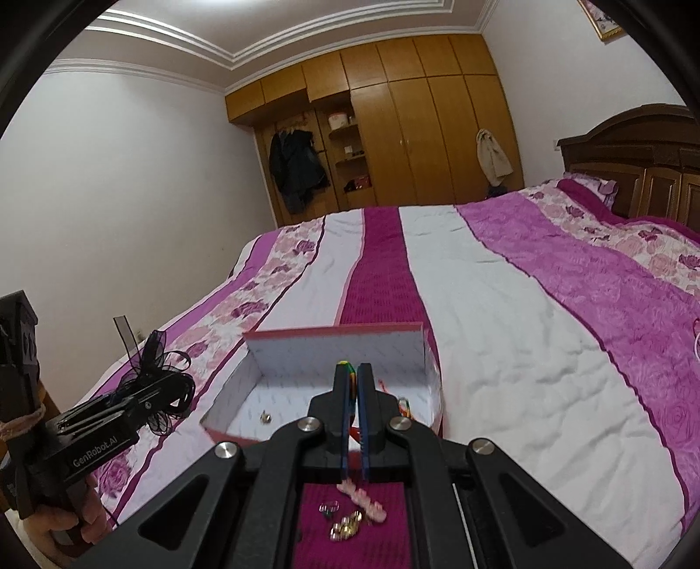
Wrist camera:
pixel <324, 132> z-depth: 270.7 centimeters
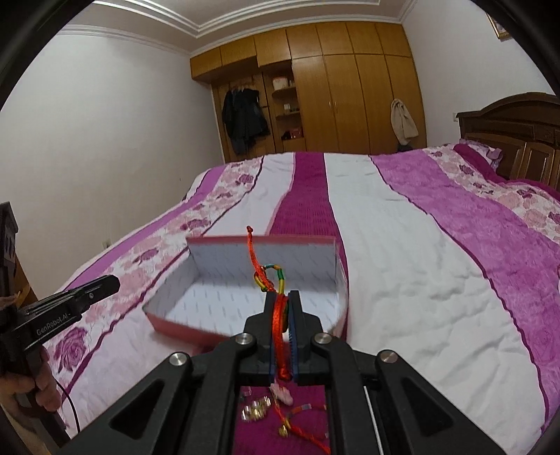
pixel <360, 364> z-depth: 6.6 centimeters
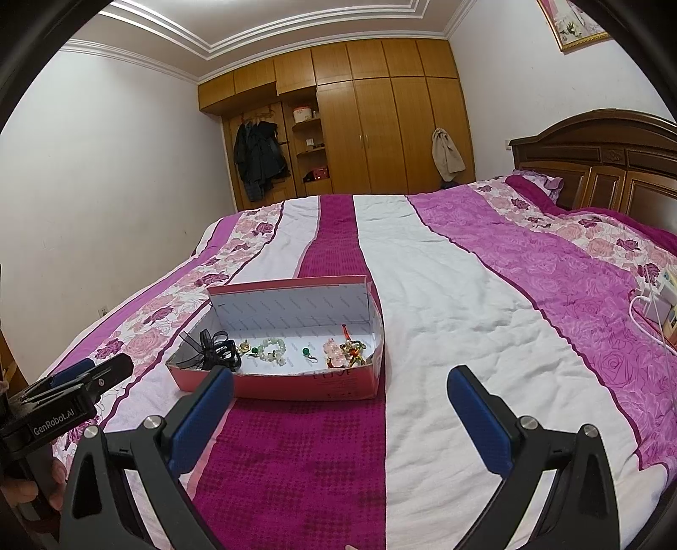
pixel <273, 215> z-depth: 127.4 centimeters
